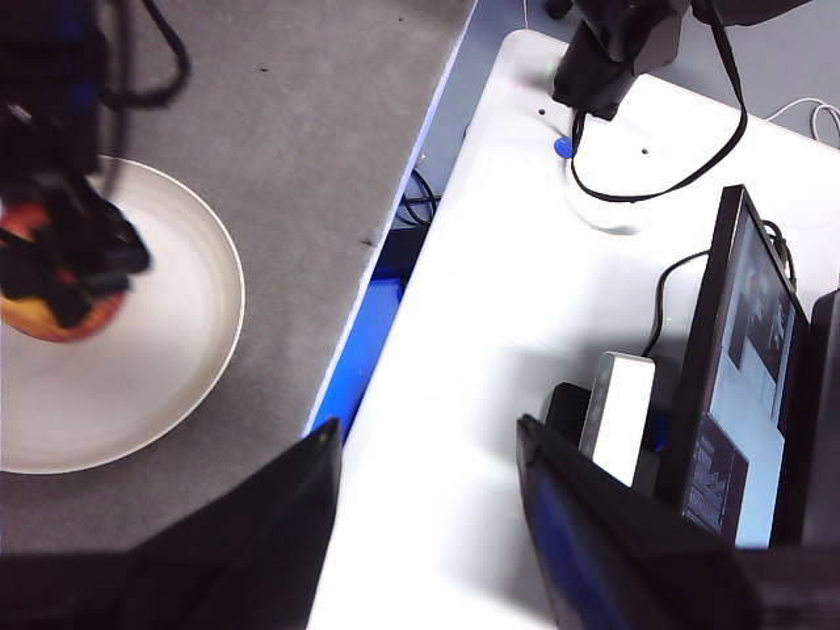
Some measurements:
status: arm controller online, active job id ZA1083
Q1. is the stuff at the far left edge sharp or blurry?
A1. blurry, looks like motion blur

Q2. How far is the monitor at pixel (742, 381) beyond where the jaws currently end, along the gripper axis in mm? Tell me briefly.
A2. 187 millimeters.

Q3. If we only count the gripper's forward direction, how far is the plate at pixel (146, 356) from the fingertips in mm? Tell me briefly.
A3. 224 millimeters in the pointing direction.

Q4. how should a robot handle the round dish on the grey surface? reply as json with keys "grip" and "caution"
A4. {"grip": "pinch the rim gently and keep it level", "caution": "take off anything resting on it first so nothing rolls off"}

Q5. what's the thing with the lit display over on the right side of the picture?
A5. a monitor with a black frame

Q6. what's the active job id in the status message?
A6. the active job id is ZA1083.

